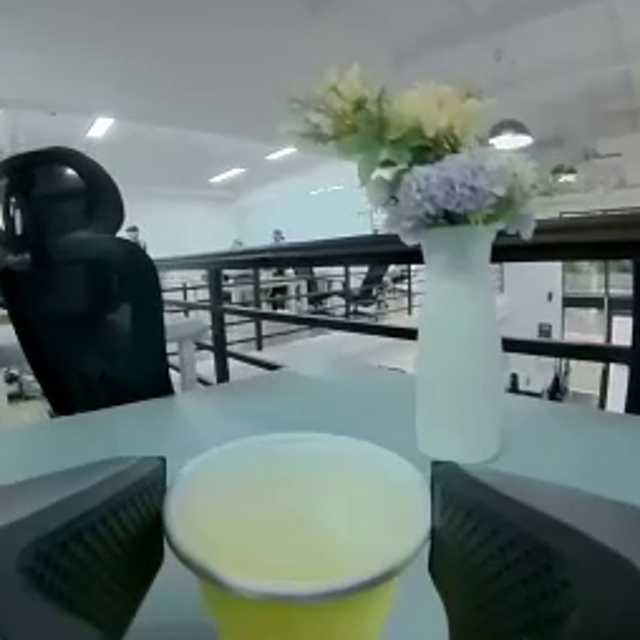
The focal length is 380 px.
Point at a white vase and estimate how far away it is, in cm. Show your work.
Position in the image: (457, 356)
Edges: (419, 343), (500, 343)
Size in the image = 500 - 419 = 81 px
Physical size ~ 8.2 cm
Distance from the camera = focal length * physical size / size in the image = 380 * 8.2 / 81 = 38.5 cm
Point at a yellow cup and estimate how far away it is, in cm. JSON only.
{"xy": [301, 530], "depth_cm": 7.8}
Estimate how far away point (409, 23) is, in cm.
355.7
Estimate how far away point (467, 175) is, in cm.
27.1
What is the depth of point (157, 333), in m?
0.557
